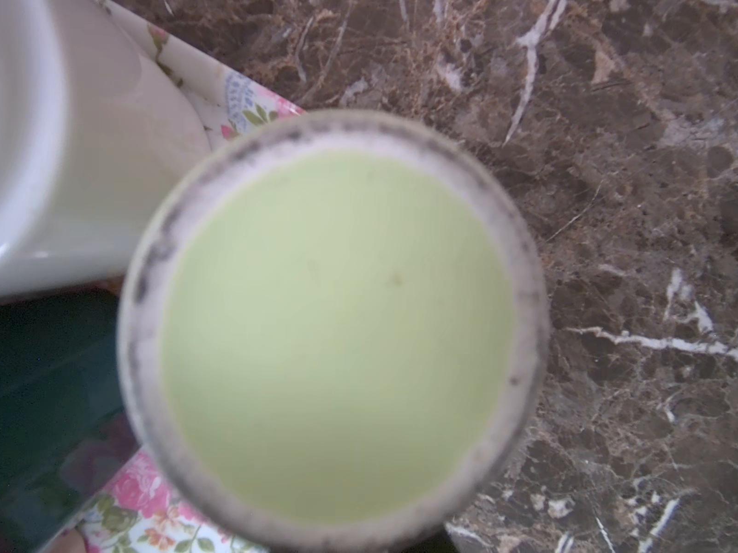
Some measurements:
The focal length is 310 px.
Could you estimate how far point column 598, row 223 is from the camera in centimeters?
16.4

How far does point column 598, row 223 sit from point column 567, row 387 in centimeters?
8.5

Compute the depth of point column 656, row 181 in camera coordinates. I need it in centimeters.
16.7

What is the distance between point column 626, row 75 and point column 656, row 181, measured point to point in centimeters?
5.4

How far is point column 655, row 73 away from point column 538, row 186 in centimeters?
8.3

